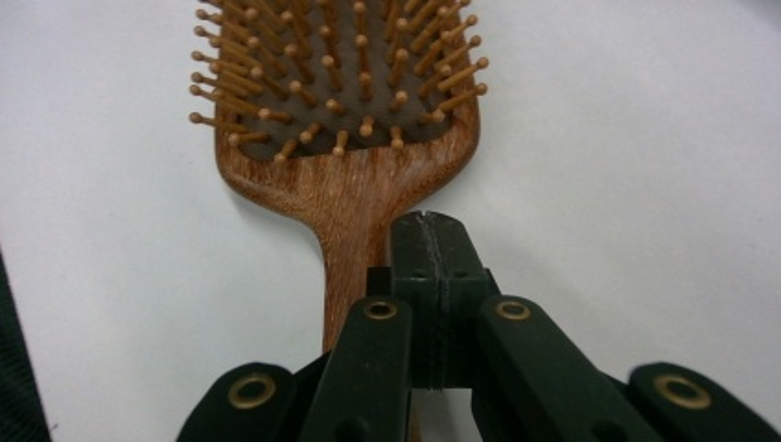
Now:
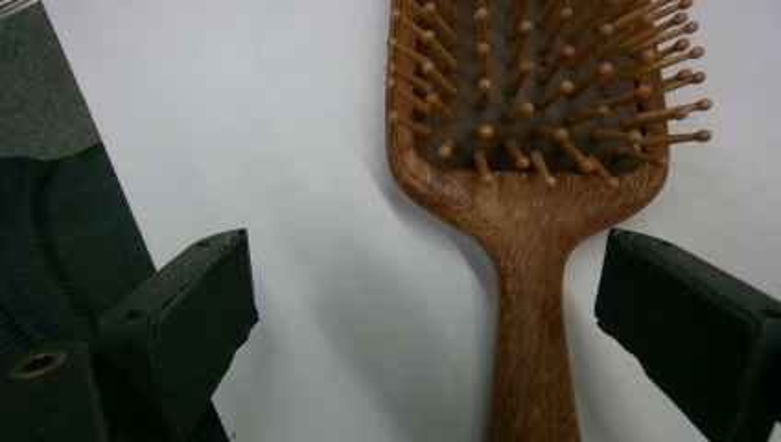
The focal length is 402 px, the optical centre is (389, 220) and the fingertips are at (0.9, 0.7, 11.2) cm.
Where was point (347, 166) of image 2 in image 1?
[195, 166]
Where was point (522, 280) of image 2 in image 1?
[339, 252]
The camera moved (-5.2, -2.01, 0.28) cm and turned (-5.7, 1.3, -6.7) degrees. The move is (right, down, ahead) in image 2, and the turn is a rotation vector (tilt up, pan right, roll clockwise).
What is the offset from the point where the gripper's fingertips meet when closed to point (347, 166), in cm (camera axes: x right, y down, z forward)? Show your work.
Same point in image 1: (195, 166)
Lens distortion: small
Corrected for the turn = (195, 166) rotated by (5.7, -1.3, 6.7) degrees = (190, 100)
Parallax in x = 190 - 347 = -157 px
Pixels from centre = 190 - 389 = -199 px
Depth = (focal length * move right - pixels from centre * move ahead) / parallax = (402 * (-5.2) - (-199) * 0.28) / (-157) = (-2090.4 - (-55.72)) / (-157) = -2034.68 / (-157) = 13.0 cm
Right of the camera = (x - centre x) * depth / focal length = (347 - 389) * 13.0 / 402 = -1.4 cm
Down from the camera = (y - centre y) * depth / focal length = (166 - 220) * 13.0 / 402 = -1.7 cm
From the fingertips = (right, down, depth) - fingertips = (-1.4, -1.7, 13.0) - (0.9, 0.7, 11.2) = (-2.3, -2.4, 1.8) cm
Between the fingers? no
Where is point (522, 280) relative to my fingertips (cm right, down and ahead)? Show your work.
Same point in image 1: (339, 252)
Lens distortion: small
Corrected for the turn = (339, 252) rotated by (5.7, -1.3, 6.7) degrees = (329, 205)
Parallax in x = 329 - 522 = -193 px
Pixels from centre = 329 - 389 = -60 px
Depth = (focal length * move right - pixels from centre * move ahead) / parallax = (402 * (-5.2) - (-60) * 0.28) / (-193) = (-2090.4 - (-16.8)) / (-193) = -2073.6 / (-193) = 10.7 cm
Right of the camera = (x - centre x) * depth / focal length = (522 - 389) * 10.7 / 402 = 3.5 cm
Down from the camera = (y - centre y) * depth / focal length = (280 - 220) * 10.7 / 402 = 1.6 cm
From the fingertips = (right, down, depth) - fingertips = (3.5, 1.6, 10.7) - (0.9, 0.7, 11.2) = (2.6, 0.9, -0.5) cm
Between the fingers? maybe
